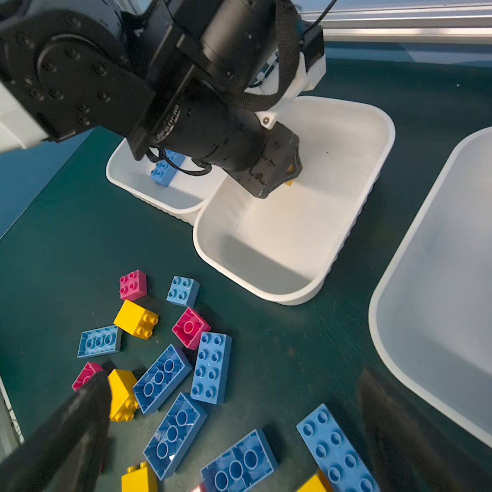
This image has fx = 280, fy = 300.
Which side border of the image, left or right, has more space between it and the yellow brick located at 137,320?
right
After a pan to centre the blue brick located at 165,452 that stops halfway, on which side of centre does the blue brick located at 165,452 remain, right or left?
left
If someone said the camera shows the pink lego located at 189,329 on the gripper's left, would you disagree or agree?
agree
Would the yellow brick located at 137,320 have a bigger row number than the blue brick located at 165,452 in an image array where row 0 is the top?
no
